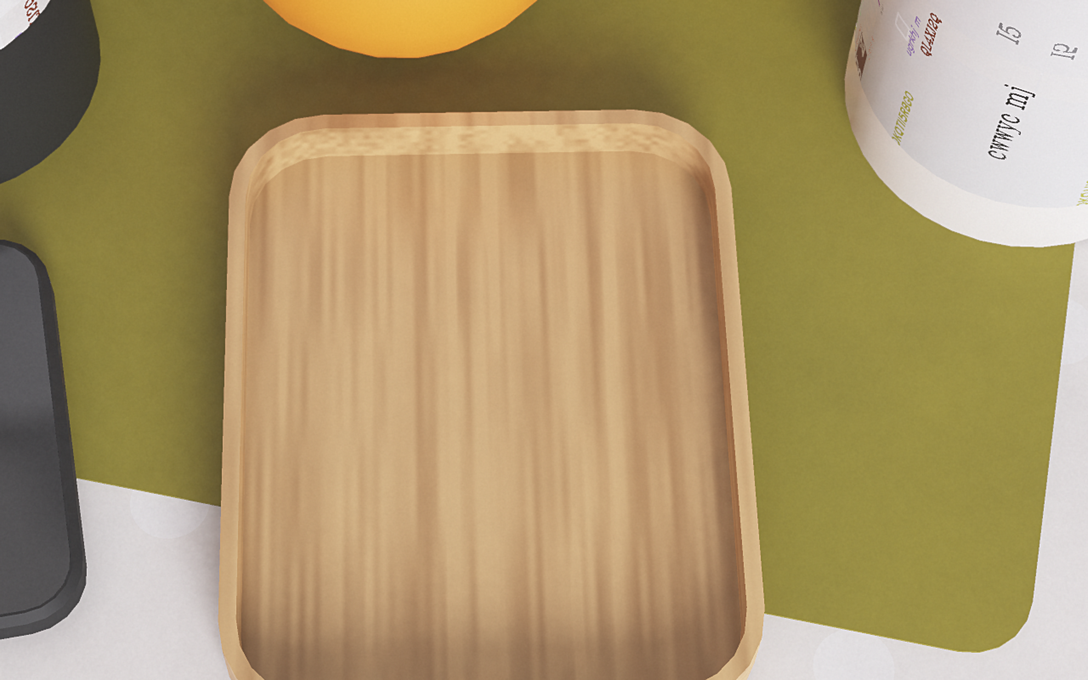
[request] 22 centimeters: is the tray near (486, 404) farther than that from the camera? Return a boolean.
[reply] true
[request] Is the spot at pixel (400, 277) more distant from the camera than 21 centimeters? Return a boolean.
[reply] true
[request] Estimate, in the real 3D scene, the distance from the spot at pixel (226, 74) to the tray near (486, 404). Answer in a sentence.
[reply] That's roughly 8.8 centimeters.
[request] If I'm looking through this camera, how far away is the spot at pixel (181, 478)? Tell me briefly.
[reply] 44.1 centimeters, roughly.
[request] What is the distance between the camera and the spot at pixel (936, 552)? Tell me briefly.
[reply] Depth: 43.8 centimeters.
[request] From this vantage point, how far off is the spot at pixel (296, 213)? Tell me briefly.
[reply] Looks like 46.2 centimeters.
